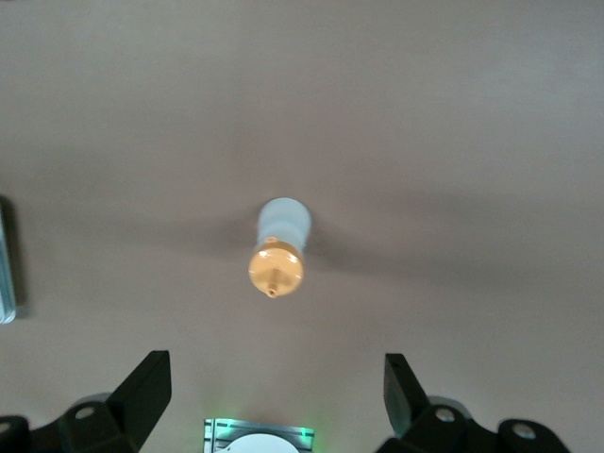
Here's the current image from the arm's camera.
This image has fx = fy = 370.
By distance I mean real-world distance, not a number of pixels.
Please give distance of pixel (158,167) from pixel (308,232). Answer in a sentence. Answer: Going straight from pixel (158,167) to pixel (308,232) covers 220 mm.
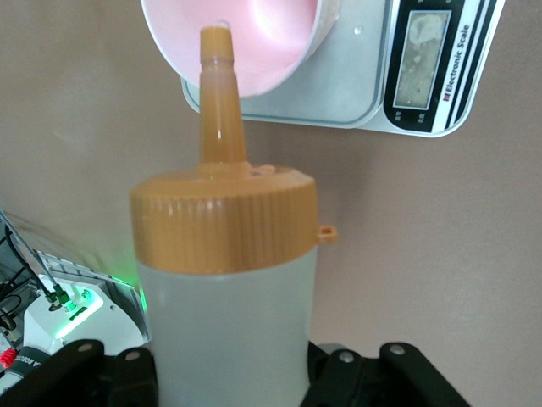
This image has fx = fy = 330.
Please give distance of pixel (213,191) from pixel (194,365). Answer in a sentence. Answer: Going straight from pixel (213,191) to pixel (194,365) covers 50 mm.
